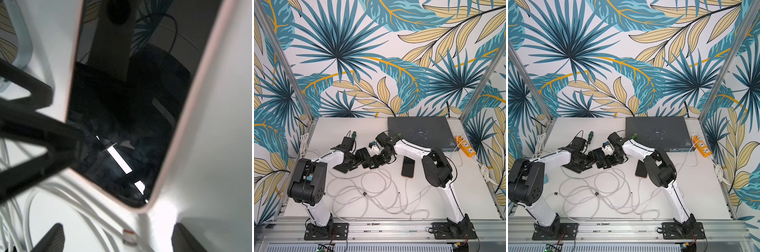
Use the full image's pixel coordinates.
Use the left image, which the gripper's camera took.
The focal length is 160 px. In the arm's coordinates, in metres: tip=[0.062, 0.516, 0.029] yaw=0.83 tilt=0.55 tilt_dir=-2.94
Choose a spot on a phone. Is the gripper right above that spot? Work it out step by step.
Phone: pixel (128, 109)
Spot straight below the gripper: (129, 215)
Error right in the picture ≈ -0.001 m
Error up in the picture ≈ 0.066 m
Picture right, in the arm's axes = (cos(yaw), sin(yaw)) = (cos(0.83), sin(0.83)) = (0.675, 0.738)
Picture up, in the arm's axes = (-sin(yaw), cos(yaw)) = (-0.738, 0.675)
Move = error right × picture right + error up × picture up = -0.001 × (0.675, 0.738) + 0.066 × (-0.738, 0.675) = (-0.049, 0.044) m
New position = tip + move = (0.062, 0.516) + (-0.049, 0.044) = (0.013, 0.560) m
Distance to move = √((-0.049)² + 0.044²) = 0.066 m
Lined up (within 0.02 m)? 0.066 ≥ 0.02, so no
